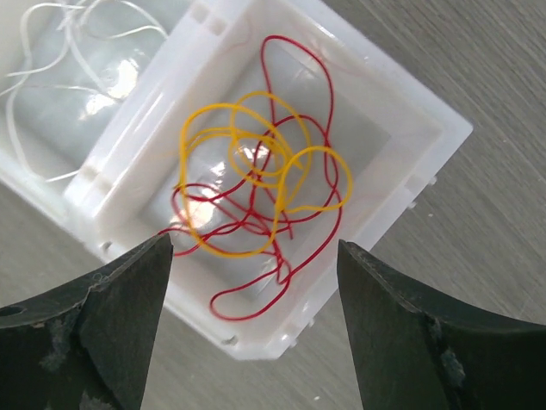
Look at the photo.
How far is the white three-compartment tray near 106,139 from the end of the gripper fingers? Round it. Use a full sentence.
The Euclidean distance from the gripper fingertips to the white three-compartment tray near 106,139 is 3 in.
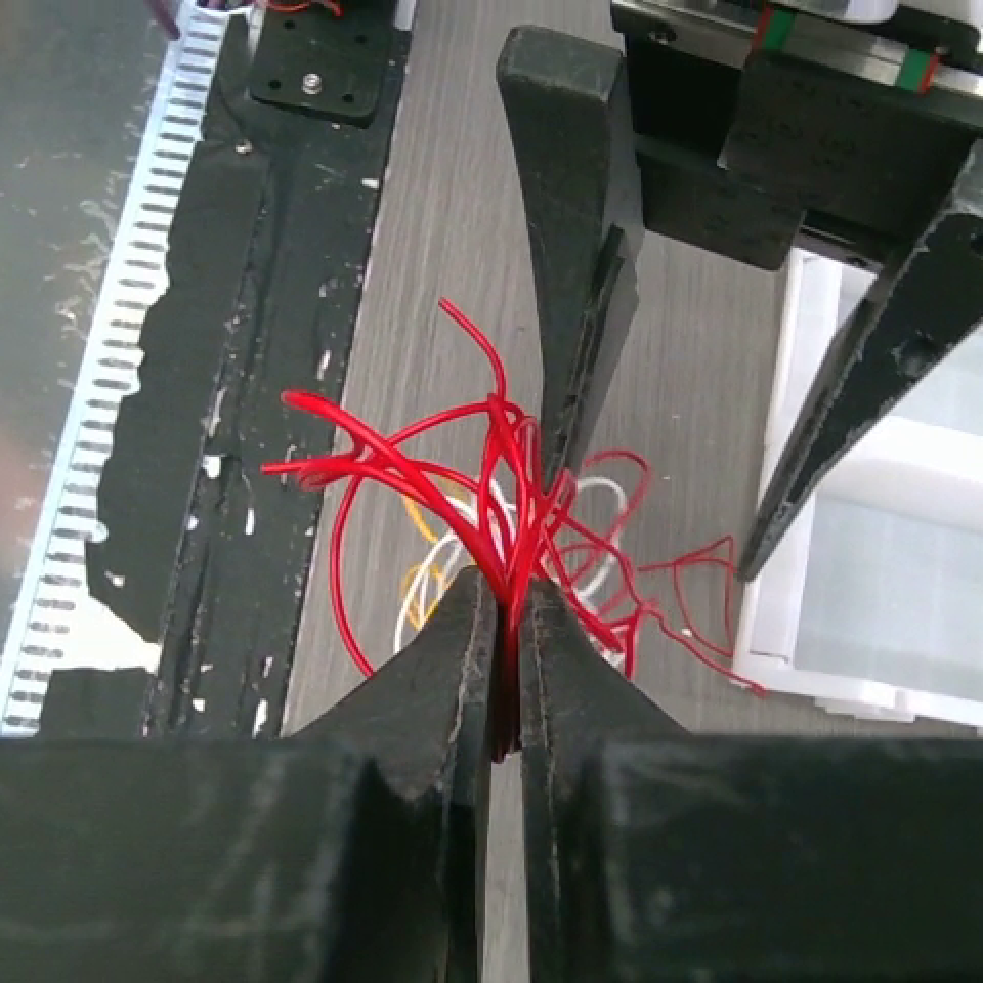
How far is the white three-compartment tray near 957,599 from the end of the gripper fingers? Round it. Use a full sentence.
The Euclidean distance from the gripper fingertips to the white three-compartment tray near 957,599 is 16 in.
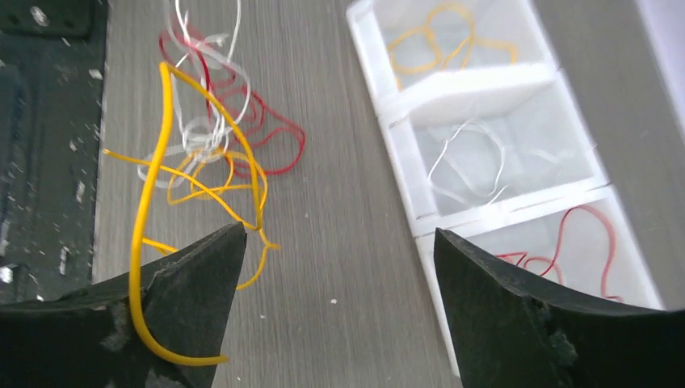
How far is the white three-compartment tray near 514,175 from the end of the gripper fingers? Round it. Use a full sentence.
The Euclidean distance from the gripper fingertips to the white three-compartment tray near 514,175 is 12 in.
